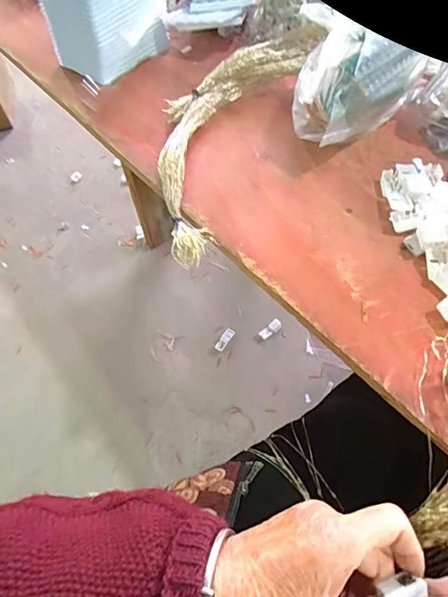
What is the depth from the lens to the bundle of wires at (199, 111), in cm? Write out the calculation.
Edges: (311, 23), (179, 263)
Physical size parallel to the image plane ≈ 29.7 cm
Size in pixels = √((311 - 179)² + (263 - 23)²) = 274 px
Focal length ≈ 420 px
Depth = focal length × physical size / size in pixels = 420 × 29.7 / 274 = 45.5 cm
